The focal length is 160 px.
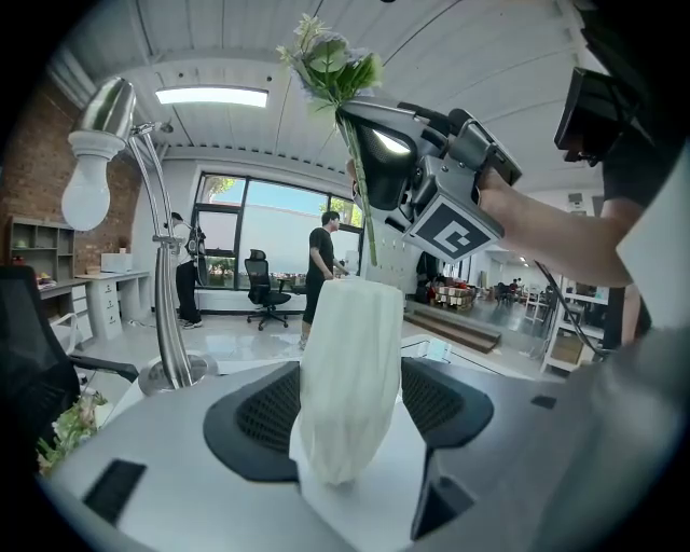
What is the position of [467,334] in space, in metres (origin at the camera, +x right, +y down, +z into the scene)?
(2.100, 0.989, 2.391)

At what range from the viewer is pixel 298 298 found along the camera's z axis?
2.950 meters

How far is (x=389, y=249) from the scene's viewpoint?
10.549 ft

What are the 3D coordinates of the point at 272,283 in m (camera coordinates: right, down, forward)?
(-1.446, 0.089, 2.972)

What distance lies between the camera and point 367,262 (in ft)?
11.658

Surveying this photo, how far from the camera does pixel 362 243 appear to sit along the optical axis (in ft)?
12.013

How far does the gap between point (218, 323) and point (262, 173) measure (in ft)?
8.661

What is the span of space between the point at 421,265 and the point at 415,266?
6.10 inches

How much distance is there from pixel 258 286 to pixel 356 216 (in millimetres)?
2556

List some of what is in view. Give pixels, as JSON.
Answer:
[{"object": "vase", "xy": [348, 377]}]

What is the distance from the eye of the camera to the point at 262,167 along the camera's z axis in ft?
7.723

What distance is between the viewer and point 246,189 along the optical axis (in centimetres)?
251.5

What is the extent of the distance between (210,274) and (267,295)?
1348 mm

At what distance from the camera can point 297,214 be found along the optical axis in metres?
3.019

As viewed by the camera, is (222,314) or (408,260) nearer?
(222,314)

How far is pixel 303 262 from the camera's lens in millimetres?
3191

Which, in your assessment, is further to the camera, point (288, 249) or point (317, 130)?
point (288, 249)

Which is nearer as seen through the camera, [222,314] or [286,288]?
[222,314]
